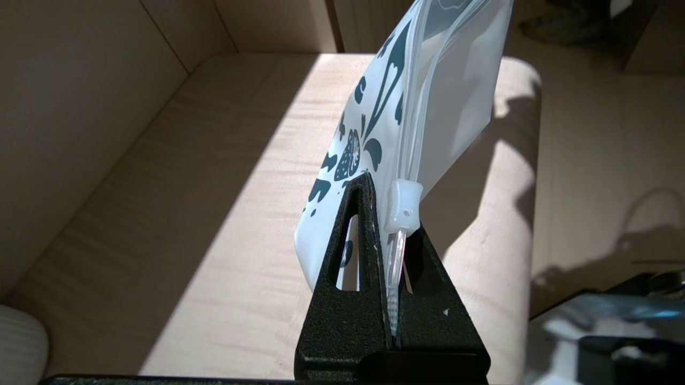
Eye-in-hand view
Operator: At what distance from the camera does the white slider located at (403,206) appear? Answer in a sentence.
Robot: The camera is 8.7 cm from the white slider located at (403,206).
Operator: Distance of the white slider located at (403,206) relative to the spot at (35,309)? Tell me briefly.
Robot: Close to 30.5 cm.
Operator: the depth at the spot at (616,132)? Tell me briefly.
Robot: Estimated at 112.7 cm.
Operator: how far is it the spot at (517,146) to the spot at (546,98)
Tell me briefly.
Robot: About 122.0 cm, straight-line.
Operator: Estimate depth: the spot at (35,309). Tell me briefly.
Robot: 25.4 cm.
